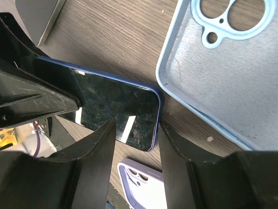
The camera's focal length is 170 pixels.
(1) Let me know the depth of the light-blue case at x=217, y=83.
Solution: 10.7 centimetres
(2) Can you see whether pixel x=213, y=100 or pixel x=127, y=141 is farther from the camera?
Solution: pixel x=127, y=141
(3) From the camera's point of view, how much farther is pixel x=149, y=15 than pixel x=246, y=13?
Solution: 3.7 centimetres
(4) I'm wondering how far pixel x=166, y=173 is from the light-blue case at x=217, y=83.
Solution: 6.5 centimetres
